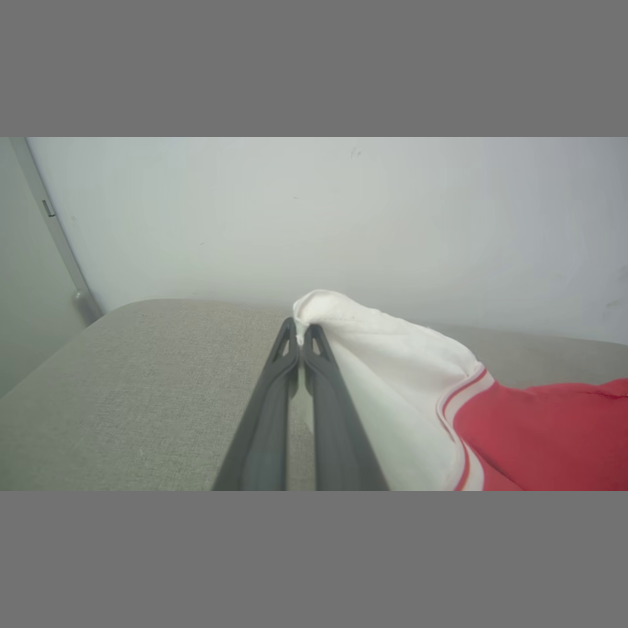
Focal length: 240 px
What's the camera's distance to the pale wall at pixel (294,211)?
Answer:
51.3 cm
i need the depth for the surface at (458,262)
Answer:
55.1 cm
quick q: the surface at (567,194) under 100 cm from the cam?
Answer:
Yes
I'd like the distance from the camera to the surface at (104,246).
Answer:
58.5 cm
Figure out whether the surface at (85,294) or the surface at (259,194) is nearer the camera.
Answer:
The surface at (259,194)
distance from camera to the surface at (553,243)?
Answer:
51.4 cm
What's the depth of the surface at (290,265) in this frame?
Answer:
57.8 cm
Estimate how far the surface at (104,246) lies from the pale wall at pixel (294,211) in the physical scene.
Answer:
48.8 cm
